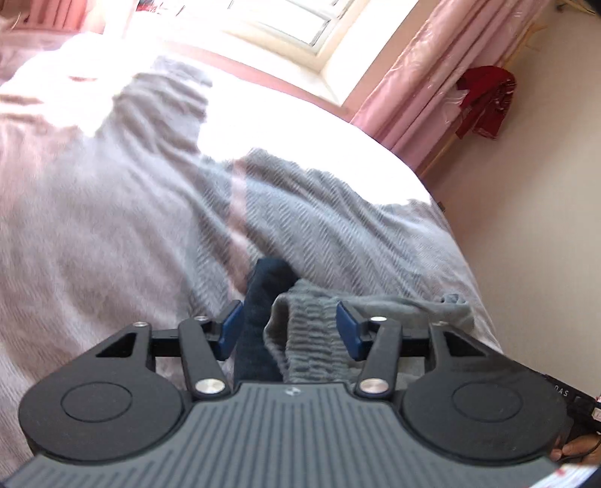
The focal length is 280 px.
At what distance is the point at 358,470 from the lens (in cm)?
3.8

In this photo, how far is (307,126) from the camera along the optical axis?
648 mm

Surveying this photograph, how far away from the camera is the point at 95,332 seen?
180 mm

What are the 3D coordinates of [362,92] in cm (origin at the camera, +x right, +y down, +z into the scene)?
(38.6, -80.2, 132.9)

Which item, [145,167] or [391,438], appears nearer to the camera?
[391,438]

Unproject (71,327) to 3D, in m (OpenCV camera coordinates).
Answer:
(-0.179, 0.070, 0.171)

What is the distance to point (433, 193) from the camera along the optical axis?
1.602 meters

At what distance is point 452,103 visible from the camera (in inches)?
46.55

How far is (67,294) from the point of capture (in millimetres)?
184

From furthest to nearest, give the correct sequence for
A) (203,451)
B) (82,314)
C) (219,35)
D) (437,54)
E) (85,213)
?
1. (219,35)
2. (437,54)
3. (85,213)
4. (82,314)
5. (203,451)

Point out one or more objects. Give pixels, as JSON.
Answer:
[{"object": "dark blue cloth", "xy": [259, 312]}]

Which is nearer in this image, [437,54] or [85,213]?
[85,213]

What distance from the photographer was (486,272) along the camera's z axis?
1213 millimetres

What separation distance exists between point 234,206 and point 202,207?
0.047 metres

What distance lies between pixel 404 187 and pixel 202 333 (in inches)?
26.33

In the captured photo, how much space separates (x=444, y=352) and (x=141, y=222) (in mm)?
293

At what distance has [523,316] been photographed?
0.944 metres

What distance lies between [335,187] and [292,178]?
9.0 centimetres
